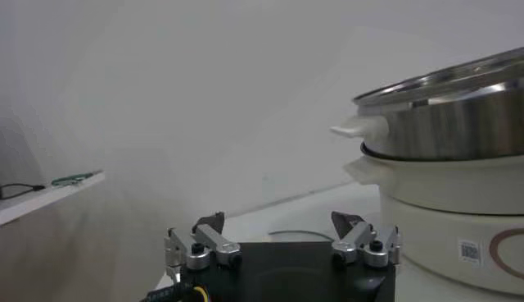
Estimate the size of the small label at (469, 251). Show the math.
Physical size ~ 2.1 cm
Edges: (469, 241), (469, 262)
Apparent size = 262 - 241 = 21 px
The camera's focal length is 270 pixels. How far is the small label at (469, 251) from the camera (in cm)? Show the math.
Distance = focal length * physical size / apparent size = 270 * 2.1 / 21 = 27.0 cm
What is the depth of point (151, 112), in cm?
66.8
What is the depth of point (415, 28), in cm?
62.0
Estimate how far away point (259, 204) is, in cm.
70.1
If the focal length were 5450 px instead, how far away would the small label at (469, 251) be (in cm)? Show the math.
Distance = focal length * physical size / apparent size = 5450 * 2.1 / 21 = 545.0 cm
